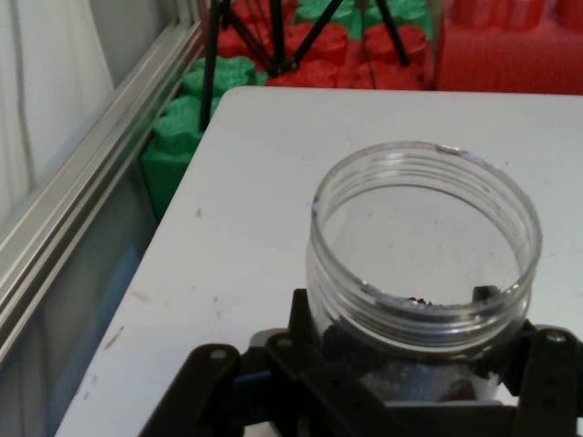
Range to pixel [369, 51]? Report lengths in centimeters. 106.3 centimeters
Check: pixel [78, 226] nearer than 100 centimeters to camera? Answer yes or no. yes
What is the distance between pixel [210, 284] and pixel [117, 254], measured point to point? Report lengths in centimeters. 50.4 centimeters
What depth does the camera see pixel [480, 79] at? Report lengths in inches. 33.9 inches
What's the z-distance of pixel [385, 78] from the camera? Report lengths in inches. 38.3 inches
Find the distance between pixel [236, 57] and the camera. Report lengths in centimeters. 108.2 centimeters
